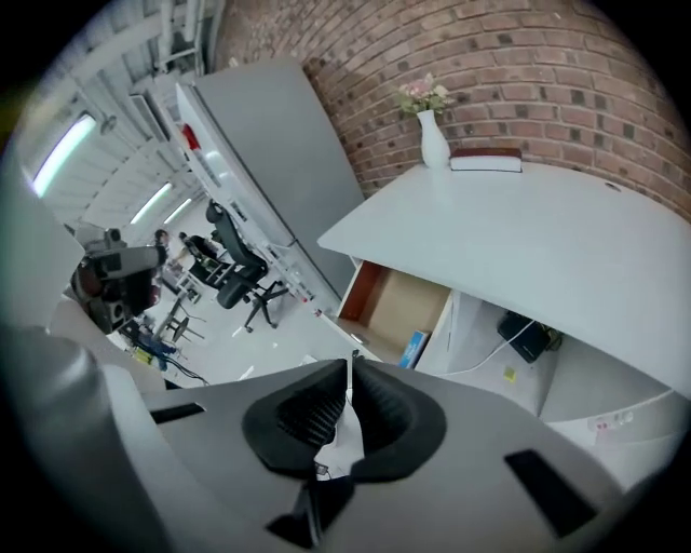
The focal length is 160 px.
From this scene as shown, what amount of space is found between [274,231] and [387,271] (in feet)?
1.842

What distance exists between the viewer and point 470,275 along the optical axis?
0.641 ft

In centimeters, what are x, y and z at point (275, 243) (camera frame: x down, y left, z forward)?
(-21.1, 42.4, 91.9)

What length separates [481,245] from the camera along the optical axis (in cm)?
21.8

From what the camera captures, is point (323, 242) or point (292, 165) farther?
point (292, 165)

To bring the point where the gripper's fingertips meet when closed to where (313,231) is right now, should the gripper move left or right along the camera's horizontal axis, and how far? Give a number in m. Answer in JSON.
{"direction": "left", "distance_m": 0.162}

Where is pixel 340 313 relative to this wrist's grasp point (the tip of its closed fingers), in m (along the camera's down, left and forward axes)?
(0.061, 0.014, 0.420)

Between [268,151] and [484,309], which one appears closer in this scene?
[268,151]

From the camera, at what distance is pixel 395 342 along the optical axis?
471mm

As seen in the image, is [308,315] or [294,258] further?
[308,315]

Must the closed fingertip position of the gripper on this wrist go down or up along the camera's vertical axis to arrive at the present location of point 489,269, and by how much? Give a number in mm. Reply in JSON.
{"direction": "up", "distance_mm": 66}

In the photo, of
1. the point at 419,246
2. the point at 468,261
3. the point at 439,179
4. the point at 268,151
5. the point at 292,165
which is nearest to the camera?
the point at 468,261

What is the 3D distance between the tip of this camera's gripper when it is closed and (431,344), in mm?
308

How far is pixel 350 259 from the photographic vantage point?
1019mm

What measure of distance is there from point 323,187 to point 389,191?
1.321 feet

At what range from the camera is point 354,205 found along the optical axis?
3.029 ft

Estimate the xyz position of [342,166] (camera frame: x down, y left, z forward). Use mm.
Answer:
(-613, 23, 794)

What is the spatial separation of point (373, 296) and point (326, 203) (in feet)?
1.786

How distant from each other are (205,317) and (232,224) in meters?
2.551

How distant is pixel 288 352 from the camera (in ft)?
4.049

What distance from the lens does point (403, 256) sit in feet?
0.907

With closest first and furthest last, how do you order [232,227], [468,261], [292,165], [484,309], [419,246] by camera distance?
[468,261]
[419,246]
[292,165]
[484,309]
[232,227]

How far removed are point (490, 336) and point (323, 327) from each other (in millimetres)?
1119

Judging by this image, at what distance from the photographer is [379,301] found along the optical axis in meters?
0.561

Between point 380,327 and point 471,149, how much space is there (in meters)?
0.718

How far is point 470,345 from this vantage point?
2.361ft

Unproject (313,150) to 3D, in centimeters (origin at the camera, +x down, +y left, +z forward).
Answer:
(-62.1, 16.2, 66.6)
